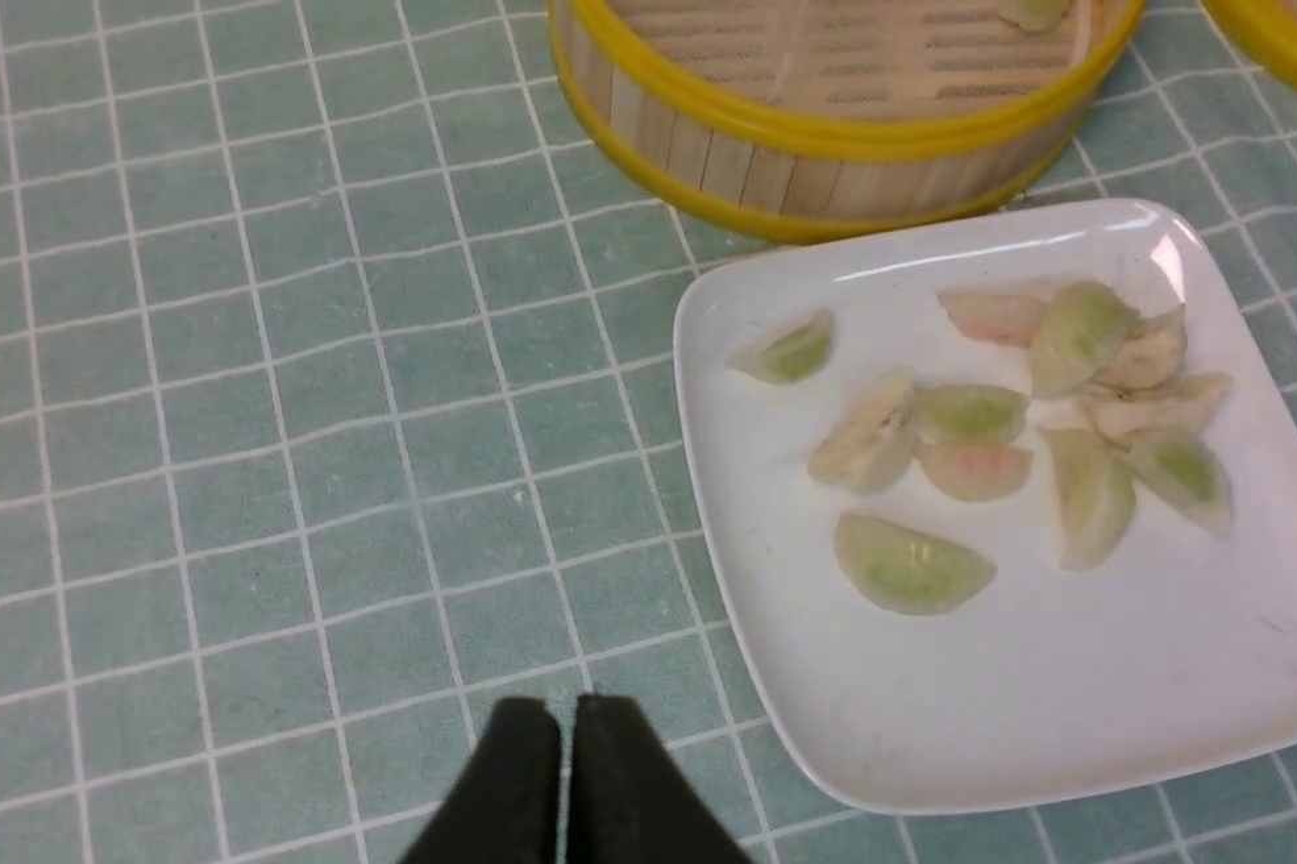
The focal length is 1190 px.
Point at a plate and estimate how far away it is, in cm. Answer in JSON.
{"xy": [1129, 673], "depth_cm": 44.6}
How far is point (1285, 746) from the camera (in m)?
0.417
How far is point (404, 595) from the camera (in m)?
0.463
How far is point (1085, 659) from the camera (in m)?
0.448
